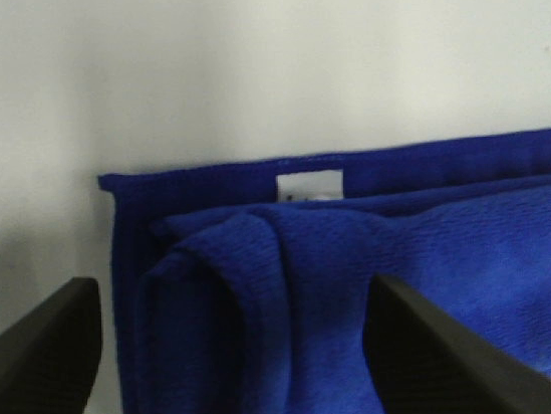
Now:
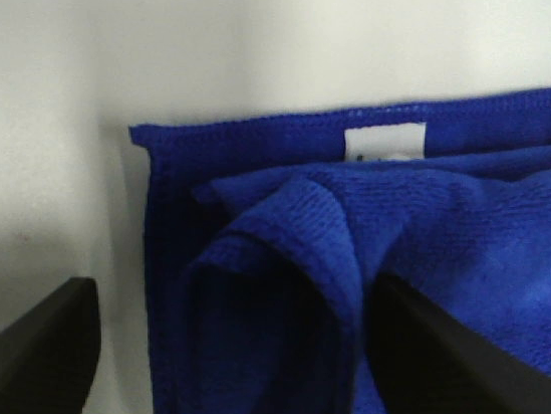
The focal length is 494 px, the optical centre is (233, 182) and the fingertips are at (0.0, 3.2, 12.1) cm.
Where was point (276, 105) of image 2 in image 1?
[221, 156]
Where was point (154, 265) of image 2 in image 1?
[119, 289]
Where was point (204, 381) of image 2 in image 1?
[159, 383]
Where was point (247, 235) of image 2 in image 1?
[191, 257]
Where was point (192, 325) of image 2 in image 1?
[149, 336]
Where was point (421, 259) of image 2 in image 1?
[335, 279]
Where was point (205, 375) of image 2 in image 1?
[161, 374]
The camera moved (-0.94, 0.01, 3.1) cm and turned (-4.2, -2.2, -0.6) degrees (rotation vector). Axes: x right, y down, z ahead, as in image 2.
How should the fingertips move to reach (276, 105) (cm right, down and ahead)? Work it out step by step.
In image 1: (221, 156)
Lens distortion: small
Without the rotation = (221, 156) rotated by (4.2, 2.2, 0.6) degrees = (240, 119)
Shift in x = 240 - 276 = -36 px
Pixels from centre = 240 - 233 = 7 px
Depth = (focal length × move right - pixels from centre × move ahead) / shift = (494 × (-0.94) - 7 × 3.1) / (-36) = (-464.36 - 21.7) / (-36) = -486.06 / (-36) = 13.5 cm
Right of the camera = (x - centre x) × depth / focal length = (276 - 233) × 13.5 / 494 = 1.2 cm
Down from the camera = (y - centre y) × depth / focal length = (105 - 182) × 13.5 / 494 = -2.1 cm
Offset = (right, down, depth) - fingertips = (1.2, -2.1, 13.5) - (0.0, 3.2, 12.1) = (1.2, -5.3, 1.4) cm
Would the fingertips close on that exact spot? no
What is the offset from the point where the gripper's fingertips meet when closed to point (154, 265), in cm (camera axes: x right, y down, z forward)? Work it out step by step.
In image 1: (119, 289)
Lens distortion: small, but the parallax is too slight for a reliable depth
Estimated depth ≈ 12.9 cm
Right of the camera = (x - centre x) × depth / focal length = (154 - 233) × 12.9 / 494 = -2.1 cm
Down from the camera = (y - centre y) × depth / focal length = (265 - 182) × 12.9 / 494 = 2.2 cm
Offset = (right, down, depth) - fingertips = (-2.1, 2.2, 12.9) - (0.0, 3.2, 12.1) = (-2.1, -1.0, 0.8) cm
Would the fingertips close on that exact spot? maybe
